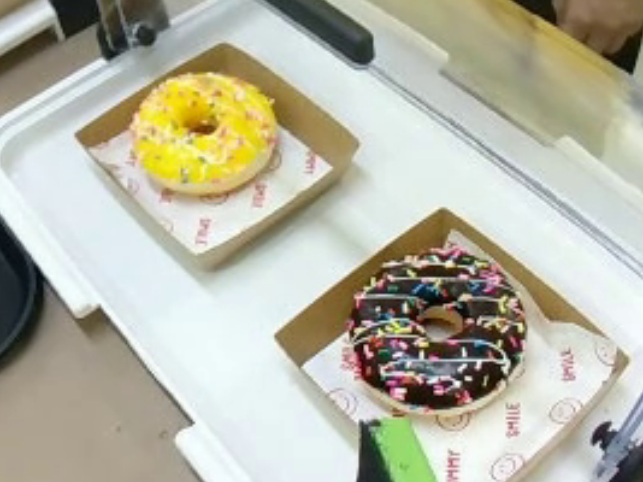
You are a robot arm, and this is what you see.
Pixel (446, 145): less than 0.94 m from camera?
Yes
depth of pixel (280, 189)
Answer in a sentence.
Pixel (280, 189) sits about 0.568 m away.
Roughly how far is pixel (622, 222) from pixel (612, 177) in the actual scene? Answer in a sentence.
The distance is about 0.021 m.
